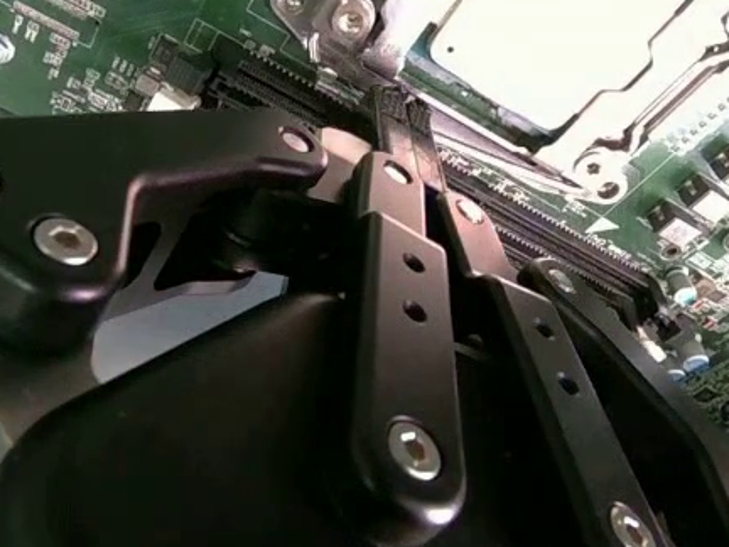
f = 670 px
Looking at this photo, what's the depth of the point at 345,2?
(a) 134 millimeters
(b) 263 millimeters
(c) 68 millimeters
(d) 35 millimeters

(a)

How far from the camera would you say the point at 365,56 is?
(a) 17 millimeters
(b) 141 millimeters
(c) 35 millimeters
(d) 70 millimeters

(b)

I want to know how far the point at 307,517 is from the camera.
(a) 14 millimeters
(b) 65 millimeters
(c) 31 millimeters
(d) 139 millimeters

(b)

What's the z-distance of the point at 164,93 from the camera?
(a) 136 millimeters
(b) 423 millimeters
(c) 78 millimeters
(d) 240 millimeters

(a)

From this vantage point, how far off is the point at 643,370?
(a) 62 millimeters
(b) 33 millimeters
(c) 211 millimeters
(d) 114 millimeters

(d)

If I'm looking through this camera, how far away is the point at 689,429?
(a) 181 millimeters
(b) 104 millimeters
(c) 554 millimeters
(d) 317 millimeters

(b)

